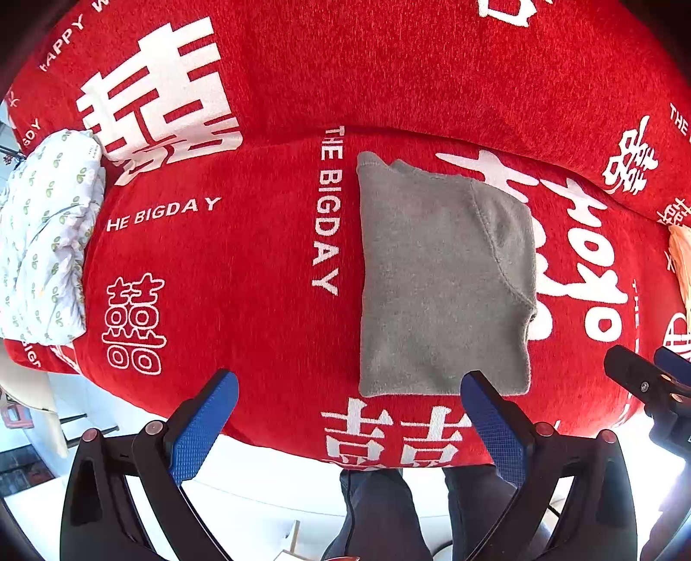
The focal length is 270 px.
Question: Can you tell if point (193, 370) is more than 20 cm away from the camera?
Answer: Yes

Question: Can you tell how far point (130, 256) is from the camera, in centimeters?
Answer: 35.4 cm

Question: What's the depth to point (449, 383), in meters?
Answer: 0.259 m

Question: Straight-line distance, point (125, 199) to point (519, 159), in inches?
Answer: 29.5 in

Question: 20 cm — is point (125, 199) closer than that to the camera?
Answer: No

